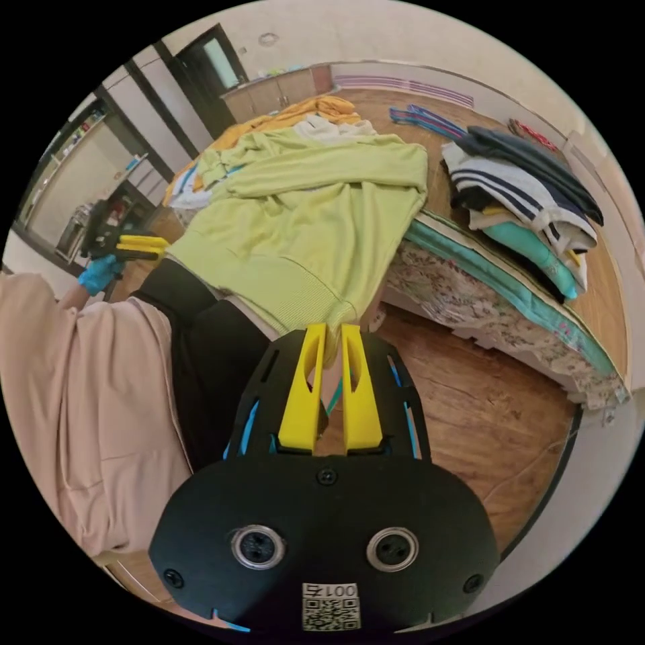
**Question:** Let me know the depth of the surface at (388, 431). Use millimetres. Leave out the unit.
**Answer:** 60

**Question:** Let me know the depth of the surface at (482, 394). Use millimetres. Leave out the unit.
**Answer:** 654

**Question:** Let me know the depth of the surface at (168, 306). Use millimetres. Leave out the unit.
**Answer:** 226

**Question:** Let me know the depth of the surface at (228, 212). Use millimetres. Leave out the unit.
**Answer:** 343

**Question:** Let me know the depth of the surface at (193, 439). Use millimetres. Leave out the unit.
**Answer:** 137

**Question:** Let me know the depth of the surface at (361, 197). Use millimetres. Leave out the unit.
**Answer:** 283

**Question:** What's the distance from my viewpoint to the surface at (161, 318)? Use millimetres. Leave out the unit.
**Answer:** 200

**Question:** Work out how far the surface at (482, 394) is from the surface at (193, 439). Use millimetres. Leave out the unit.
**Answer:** 1024

